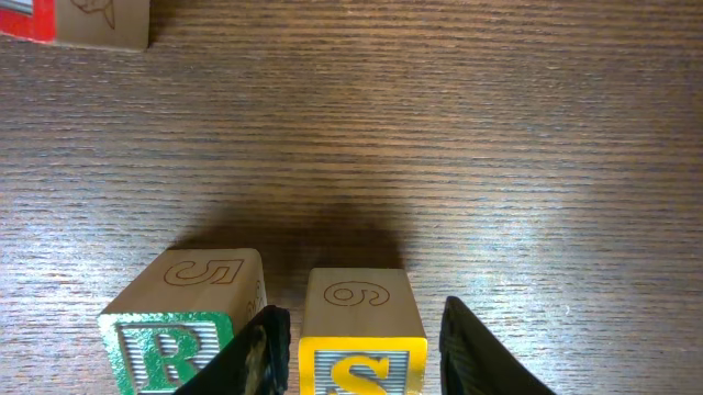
closer to viewer the spot at pixel [367, 345] vs the spot at pixel [583, 375] ... The spot at pixel [367, 345].
the spot at pixel [264, 217] depth estimate ... 104 millimetres.
camera depth of the spot at pixel [20, 210] ... 102 millimetres.
camera range to the spot at pixel [359, 258] ... 109 millimetres.
the spot at pixel [687, 18] depth ... 88 millimetres.
range the spot at pixel [583, 375] to the spot at pixel [359, 258] ... 94 millimetres.
distance from camera to the spot at pixel [58, 179] ... 100 millimetres.
